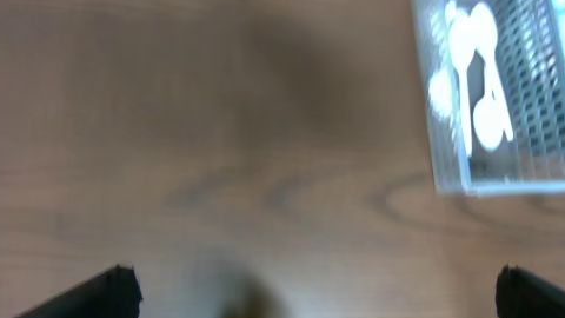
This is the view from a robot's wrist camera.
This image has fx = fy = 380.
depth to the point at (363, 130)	0.43 metres
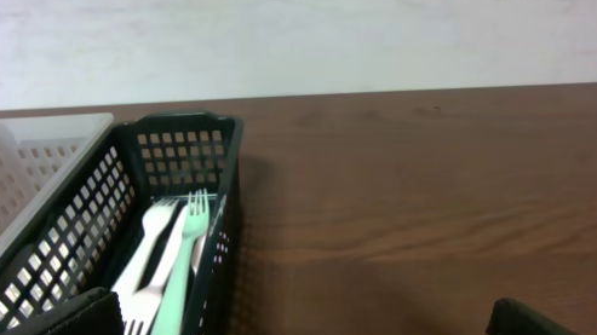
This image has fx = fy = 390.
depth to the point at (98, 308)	0.09 metres
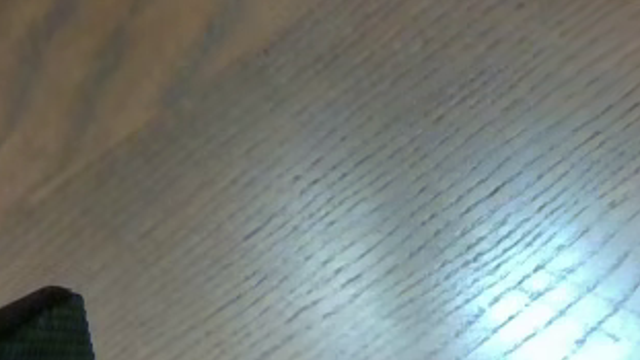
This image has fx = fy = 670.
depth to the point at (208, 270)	0.25 metres
